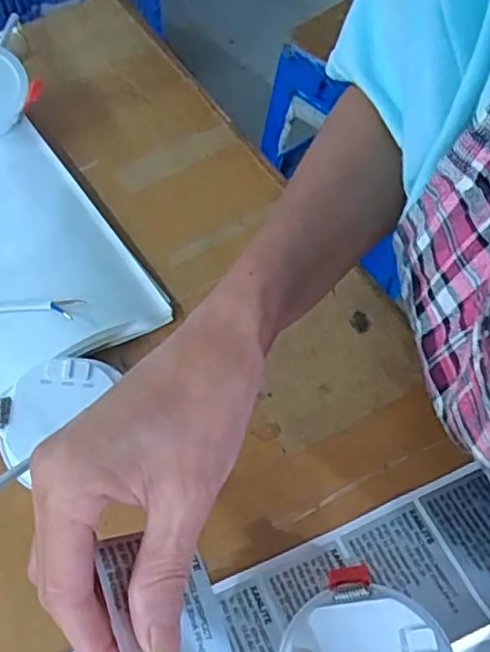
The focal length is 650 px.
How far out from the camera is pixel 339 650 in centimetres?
25.5

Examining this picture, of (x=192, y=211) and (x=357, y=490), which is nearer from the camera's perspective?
(x=357, y=490)

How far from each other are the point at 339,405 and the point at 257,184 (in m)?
0.167

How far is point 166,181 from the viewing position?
0.447 meters

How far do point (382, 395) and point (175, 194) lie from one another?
0.638ft

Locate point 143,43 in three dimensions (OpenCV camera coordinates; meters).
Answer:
(-0.082, -0.226, 0.529)

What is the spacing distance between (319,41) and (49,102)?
715mm

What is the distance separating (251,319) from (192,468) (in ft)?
0.209

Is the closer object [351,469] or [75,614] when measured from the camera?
[75,614]

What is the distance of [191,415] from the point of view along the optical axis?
22.2 cm

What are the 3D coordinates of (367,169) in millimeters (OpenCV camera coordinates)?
(58, -75, 320)

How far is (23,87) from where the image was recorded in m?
0.451

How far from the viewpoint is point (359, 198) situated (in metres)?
0.318

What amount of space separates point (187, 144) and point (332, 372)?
0.674 feet

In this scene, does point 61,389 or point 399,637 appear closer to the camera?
point 399,637

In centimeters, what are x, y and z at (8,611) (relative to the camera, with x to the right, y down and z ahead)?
(-10.8, 13.0, 28.7)

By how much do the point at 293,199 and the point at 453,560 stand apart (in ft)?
0.599

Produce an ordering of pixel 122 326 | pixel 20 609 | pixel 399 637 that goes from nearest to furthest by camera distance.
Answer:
1. pixel 399 637
2. pixel 20 609
3. pixel 122 326

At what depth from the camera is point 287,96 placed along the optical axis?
1107 mm

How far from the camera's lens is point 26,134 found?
46.1cm

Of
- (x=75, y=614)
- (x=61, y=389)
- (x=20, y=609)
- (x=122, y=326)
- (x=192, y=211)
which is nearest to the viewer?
(x=75, y=614)

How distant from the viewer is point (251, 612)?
28.8 cm

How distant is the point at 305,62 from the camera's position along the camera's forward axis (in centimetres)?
105.9
